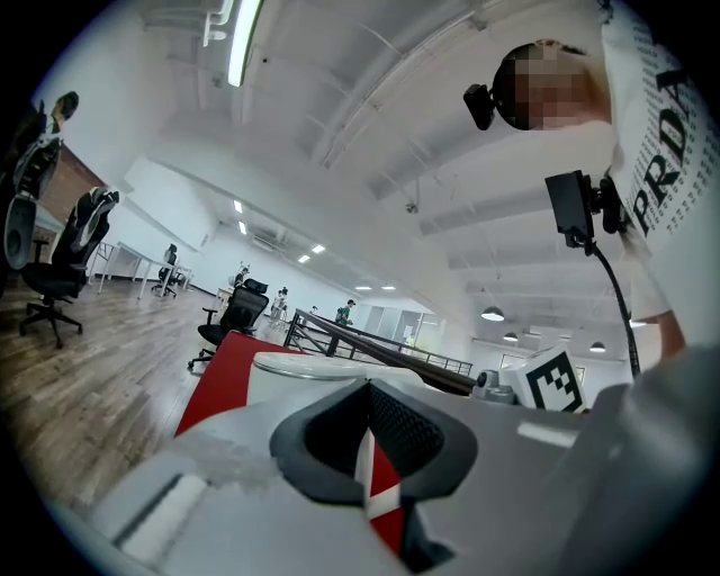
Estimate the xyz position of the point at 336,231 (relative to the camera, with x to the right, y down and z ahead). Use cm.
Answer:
(-40.8, -100.3, 263.7)

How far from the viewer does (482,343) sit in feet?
15.912

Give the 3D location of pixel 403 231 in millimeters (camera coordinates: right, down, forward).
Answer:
(866, -1312, 3420)

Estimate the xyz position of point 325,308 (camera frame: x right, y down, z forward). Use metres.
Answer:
(-1.193, 0.512, 5.468)

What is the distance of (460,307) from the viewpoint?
15.662ft

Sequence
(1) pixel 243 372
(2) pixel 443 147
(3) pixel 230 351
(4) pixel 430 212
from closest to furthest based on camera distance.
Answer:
(1) pixel 243 372 → (3) pixel 230 351 → (2) pixel 443 147 → (4) pixel 430 212

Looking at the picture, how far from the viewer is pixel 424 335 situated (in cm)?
487.2

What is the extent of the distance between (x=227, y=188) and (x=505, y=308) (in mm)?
7312

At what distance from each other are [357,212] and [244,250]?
12.767 ft

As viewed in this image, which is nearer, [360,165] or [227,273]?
[360,165]

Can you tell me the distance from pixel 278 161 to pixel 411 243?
2.925 m

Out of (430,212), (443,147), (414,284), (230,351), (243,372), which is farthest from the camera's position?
(414,284)

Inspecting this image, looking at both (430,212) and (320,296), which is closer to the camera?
(430,212)

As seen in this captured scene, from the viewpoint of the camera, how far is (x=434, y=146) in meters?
1.732

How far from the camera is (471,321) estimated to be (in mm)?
5317

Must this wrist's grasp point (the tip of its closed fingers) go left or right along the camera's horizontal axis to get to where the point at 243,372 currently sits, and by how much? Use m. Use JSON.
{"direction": "left", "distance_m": 0.439}

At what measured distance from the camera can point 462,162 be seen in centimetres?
169.2

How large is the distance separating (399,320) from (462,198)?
3.744 metres

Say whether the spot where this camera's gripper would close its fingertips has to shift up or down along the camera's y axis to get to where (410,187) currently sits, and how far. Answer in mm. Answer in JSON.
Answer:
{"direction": "up", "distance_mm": 1806}

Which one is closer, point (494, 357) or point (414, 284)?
point (414, 284)

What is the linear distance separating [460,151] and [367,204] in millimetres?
1751

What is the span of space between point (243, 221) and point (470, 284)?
7161 mm

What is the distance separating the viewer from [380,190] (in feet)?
9.254

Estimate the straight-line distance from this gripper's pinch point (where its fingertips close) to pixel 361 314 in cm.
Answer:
556.1

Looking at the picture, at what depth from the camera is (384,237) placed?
10.394 ft

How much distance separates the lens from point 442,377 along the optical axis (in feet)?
1.737

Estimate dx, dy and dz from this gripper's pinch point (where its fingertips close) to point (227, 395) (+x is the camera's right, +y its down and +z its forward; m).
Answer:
(-0.379, 0.230, 0.245)
